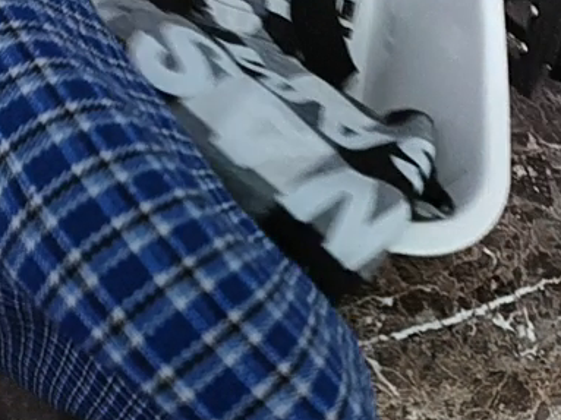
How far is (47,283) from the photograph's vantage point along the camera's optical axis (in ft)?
0.205

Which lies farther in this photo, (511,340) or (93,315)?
(511,340)

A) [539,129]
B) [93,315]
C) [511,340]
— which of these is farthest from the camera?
[539,129]

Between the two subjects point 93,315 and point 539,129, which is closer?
point 93,315

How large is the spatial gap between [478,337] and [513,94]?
22.2 centimetres

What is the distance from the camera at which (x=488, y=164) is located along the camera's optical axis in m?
0.170

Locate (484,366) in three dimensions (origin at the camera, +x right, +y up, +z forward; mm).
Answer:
(146, -115, 333)

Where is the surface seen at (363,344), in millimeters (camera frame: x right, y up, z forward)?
(54, -89, 322)

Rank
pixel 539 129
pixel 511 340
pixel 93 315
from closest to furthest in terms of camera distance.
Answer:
pixel 93 315, pixel 511 340, pixel 539 129

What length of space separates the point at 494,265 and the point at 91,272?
352 mm

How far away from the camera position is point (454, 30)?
0.225 meters

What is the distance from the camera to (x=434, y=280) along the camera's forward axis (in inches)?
13.57

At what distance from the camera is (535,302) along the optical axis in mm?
357

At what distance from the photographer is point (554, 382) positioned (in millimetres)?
340

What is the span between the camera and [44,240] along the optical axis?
0.062 m

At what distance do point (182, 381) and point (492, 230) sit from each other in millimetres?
352

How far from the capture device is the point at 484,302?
348mm

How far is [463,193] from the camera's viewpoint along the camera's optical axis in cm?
17.3

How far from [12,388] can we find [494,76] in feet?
1.029

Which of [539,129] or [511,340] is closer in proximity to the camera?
[511,340]

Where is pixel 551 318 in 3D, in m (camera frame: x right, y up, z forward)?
(0.215, -0.089, 0.356)

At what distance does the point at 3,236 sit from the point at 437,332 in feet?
1.050

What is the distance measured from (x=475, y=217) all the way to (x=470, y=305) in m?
0.208
